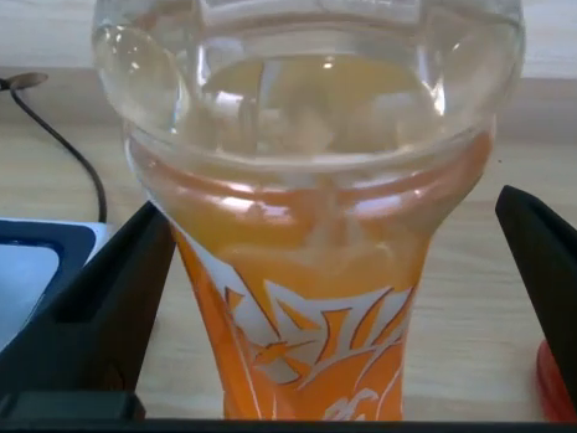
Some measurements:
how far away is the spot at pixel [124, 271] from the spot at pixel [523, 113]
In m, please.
About 0.380 metres.
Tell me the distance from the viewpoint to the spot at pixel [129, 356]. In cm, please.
About 8.8 centimetres.
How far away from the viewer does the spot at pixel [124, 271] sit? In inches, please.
About 3.6 inches.
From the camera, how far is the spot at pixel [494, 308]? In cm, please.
About 21.7 centimetres.
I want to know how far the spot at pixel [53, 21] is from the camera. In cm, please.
About 46.9 centimetres.
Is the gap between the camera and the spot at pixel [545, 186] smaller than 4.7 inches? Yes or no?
No.
